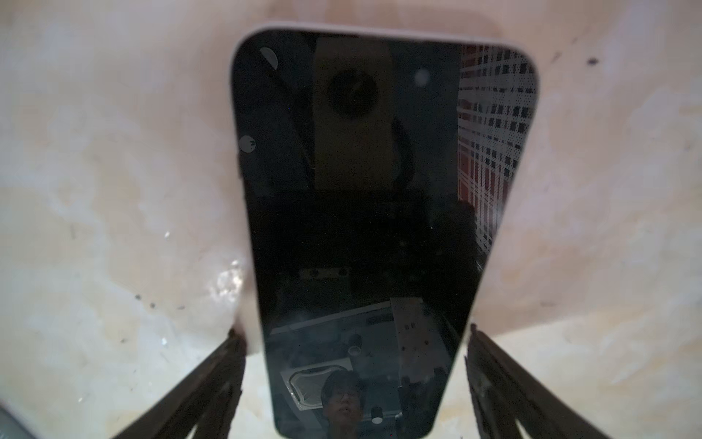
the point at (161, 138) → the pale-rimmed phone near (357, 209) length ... 6 cm
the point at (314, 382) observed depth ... 10 cm
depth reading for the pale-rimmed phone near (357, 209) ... 8 cm
